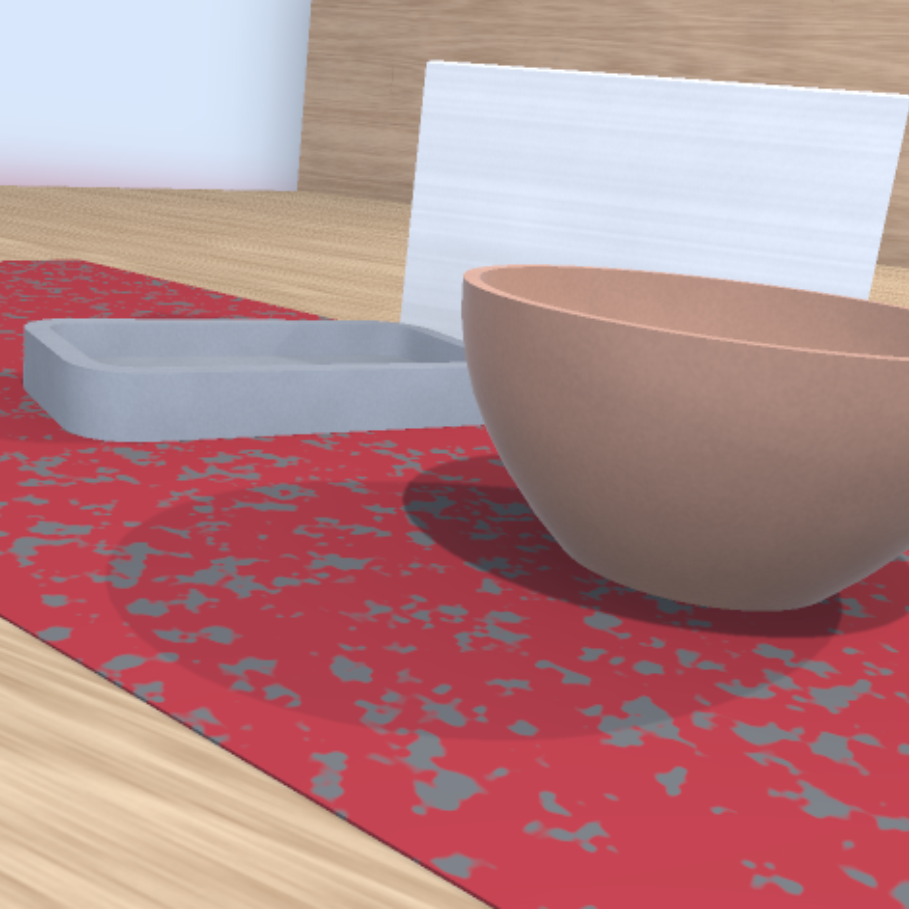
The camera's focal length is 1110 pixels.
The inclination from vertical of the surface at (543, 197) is 0°.
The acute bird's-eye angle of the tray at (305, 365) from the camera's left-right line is 34°.
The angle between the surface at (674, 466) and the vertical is 21°.
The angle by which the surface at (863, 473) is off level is 71°.
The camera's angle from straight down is 75°.
